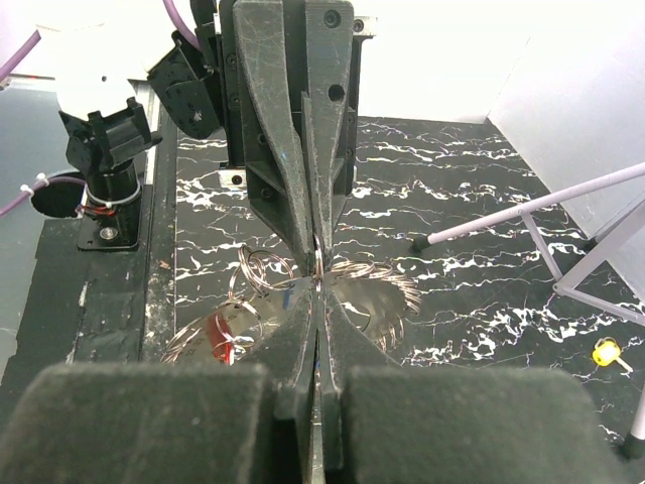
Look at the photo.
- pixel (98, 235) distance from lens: 49.5 cm
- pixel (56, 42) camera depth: 37.2 cm
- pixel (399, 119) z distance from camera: 84.7 cm
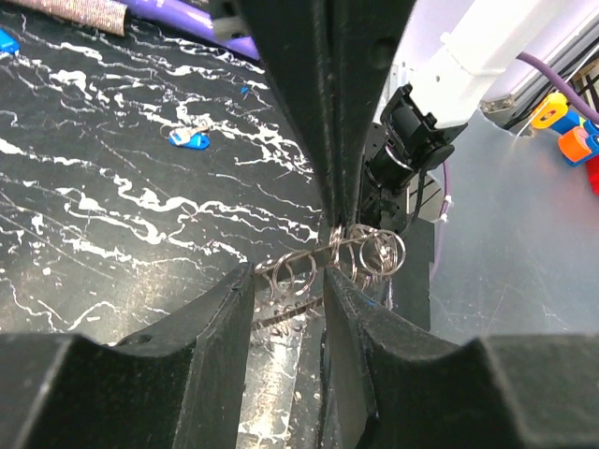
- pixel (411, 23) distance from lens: 62.3 cm
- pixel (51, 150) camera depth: 40.1 cm
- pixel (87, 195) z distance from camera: 38.9 cm
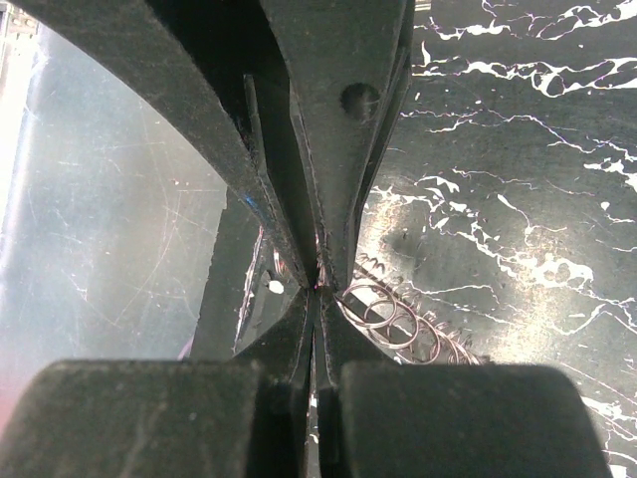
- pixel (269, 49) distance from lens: 9.1 cm
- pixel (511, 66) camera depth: 33.3 cm
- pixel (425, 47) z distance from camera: 36.0 cm
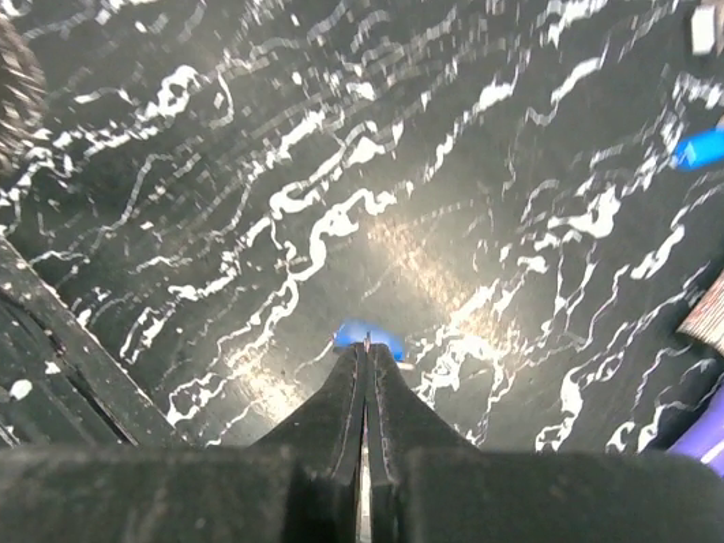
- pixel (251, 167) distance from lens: 42.5 cm
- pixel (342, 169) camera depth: 42.1 cm
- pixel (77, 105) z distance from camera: 43.6 cm
